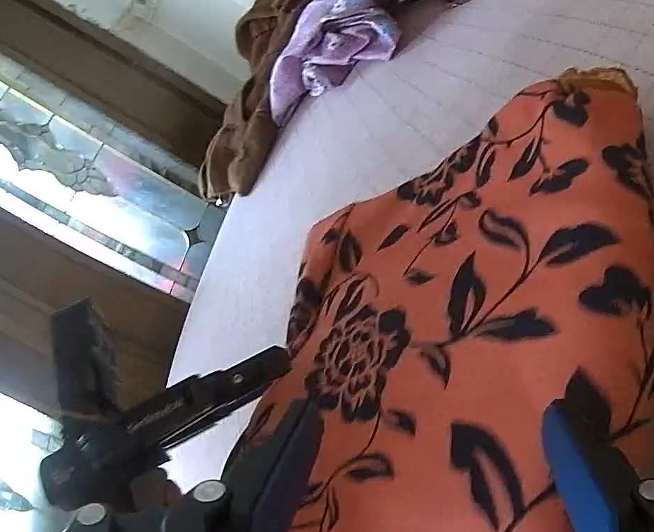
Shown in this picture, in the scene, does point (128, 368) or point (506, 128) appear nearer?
point (506, 128)

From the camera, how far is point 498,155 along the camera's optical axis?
198 millimetres

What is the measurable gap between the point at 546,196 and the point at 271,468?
0.471ft

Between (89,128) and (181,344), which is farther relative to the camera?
(89,128)

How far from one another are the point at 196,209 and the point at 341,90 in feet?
2.385

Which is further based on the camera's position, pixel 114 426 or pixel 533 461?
pixel 114 426

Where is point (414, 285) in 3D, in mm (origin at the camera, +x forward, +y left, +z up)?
(203, -41, -9)

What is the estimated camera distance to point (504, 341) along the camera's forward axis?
142mm

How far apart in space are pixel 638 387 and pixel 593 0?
321mm

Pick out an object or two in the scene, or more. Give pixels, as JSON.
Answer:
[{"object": "window", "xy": [33, 146]}]

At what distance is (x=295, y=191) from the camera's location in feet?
1.820

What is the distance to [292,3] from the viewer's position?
0.776 m

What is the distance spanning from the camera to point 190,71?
48.80 inches

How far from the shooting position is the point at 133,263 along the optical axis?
1133mm

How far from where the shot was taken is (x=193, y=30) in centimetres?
120.1

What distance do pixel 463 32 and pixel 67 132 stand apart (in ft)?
3.649

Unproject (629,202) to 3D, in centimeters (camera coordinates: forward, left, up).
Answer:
(13.0, -10.9, 2.5)

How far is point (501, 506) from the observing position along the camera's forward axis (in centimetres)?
11.3
